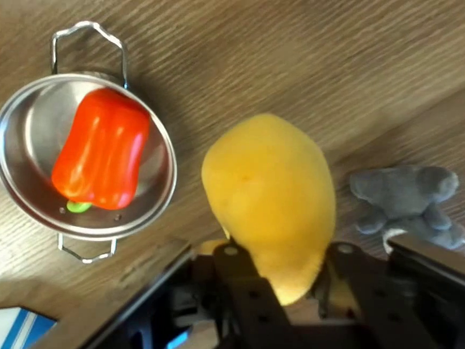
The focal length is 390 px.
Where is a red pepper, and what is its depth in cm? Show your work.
Location: (104, 150)
Edges: (64, 143), (140, 160)
Size in the image = √((140 − 64)² + (160 − 143)²) = 78 px
Physical size ≈ 3.9 cm
Distance = focal length × physical size ÷ size in the image = 390 × 3.9 ÷ 78 = 19.5 cm
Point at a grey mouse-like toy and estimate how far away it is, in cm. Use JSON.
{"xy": [406, 198], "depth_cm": 21.4}
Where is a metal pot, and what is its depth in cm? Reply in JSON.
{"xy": [85, 234], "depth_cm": 23.7}
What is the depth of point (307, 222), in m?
0.135
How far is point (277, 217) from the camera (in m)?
0.134
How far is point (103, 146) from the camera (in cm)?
19.8
